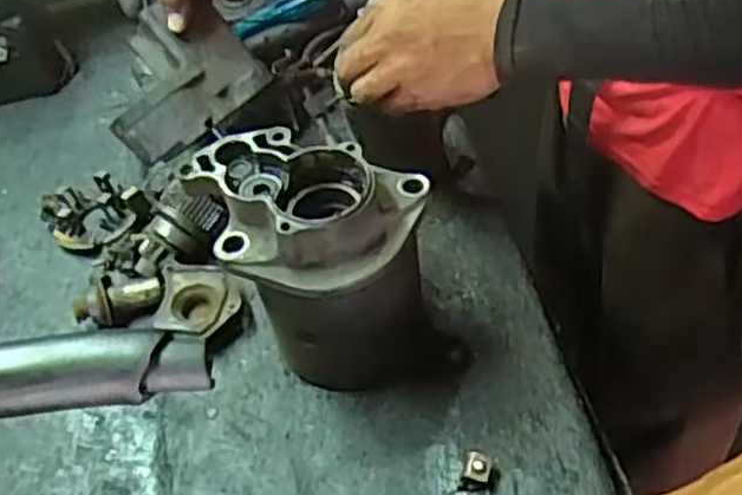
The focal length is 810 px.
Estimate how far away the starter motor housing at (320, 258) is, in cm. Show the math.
Edge pixels: (318, 145), (320, 388)
Real span ≈ 16.6 cm
Span in the image = sqrt((320 - 318)^2 + (388 - 145)^2) = 243 px
Depth = focal length * real span / span in the image = 810 * 16.6 / 243 = 55.3 cm
